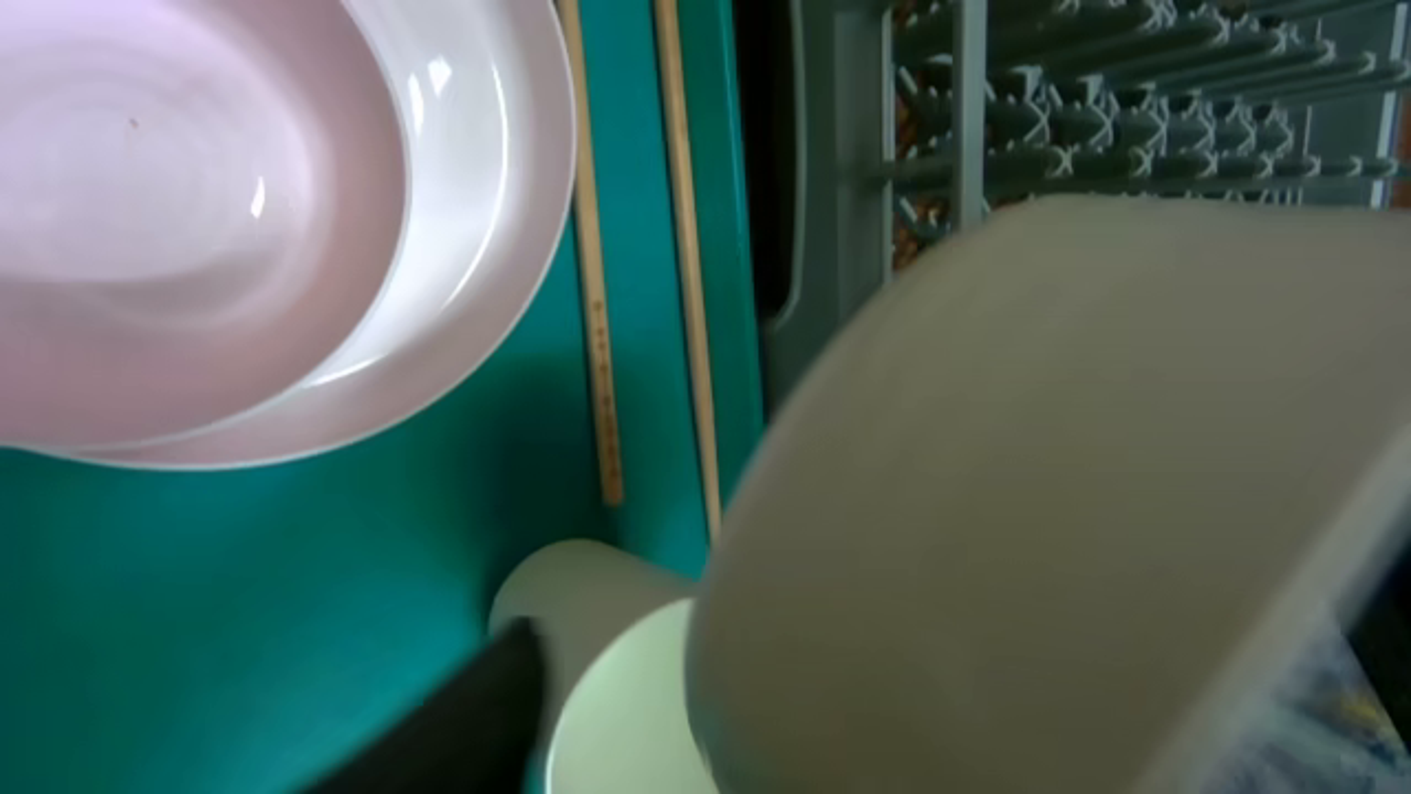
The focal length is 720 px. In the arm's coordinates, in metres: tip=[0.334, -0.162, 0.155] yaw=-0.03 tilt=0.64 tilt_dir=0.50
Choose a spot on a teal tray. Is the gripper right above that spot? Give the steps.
Teal tray: pixel (243, 607)
Where the gripper would land: (434, 439)
Error right in the picture ≈ -0.056 m
Error up in the picture ≈ -0.045 m
Picture right, in the arm's axes = (cos(yaw), sin(yaw)) = (cos(-0.03), sin(-0.03)) = (1.000, -0.030)
Picture up, in the arm's axes = (-sin(yaw), cos(yaw)) = (0.030, 1.000)
Move = error right · picture right + error up · picture up = -0.056 · (1.000, -0.030) + (-0.045) · (0.030, 1.000) = (-0.057, -0.043) m
New position = tip + move = (0.334, -0.162) + (-0.057, -0.043) = (0.277, -0.205) m
Length of the move = √((-0.057)² + (-0.043)²) = 0.071 m
Lined up (within 0.02 m)? 0.071 ≥ 0.02, so no
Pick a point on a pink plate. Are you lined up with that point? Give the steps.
Pink plate: pixel (203, 162)
Where the gripper would land: (434, 439)
Error right in the picture ≈ -0.055 m
Error up in the picture ≈ 0.079 m
Picture right, in the arm's axes = (cos(yaw), sin(yaw)) = (cos(-0.03), sin(-0.03)) = (1.000, -0.030)
Picture up, in the arm's axes = (-sin(yaw), cos(yaw)) = (0.030, 1.000)
Move = error right · picture right + error up · picture up = -0.055 · (1.000, -0.030) + 0.079 · (0.030, 1.000) = (-0.053, 0.081) m
New position = tip + move = (0.334, -0.162) + (-0.053, 0.081) = (0.281, -0.081) m
Length of the move = √((-0.053)² + 0.081²) = 0.097 m
Lined up (within 0.02 m)? 0.097 ≥ 0.02, so no
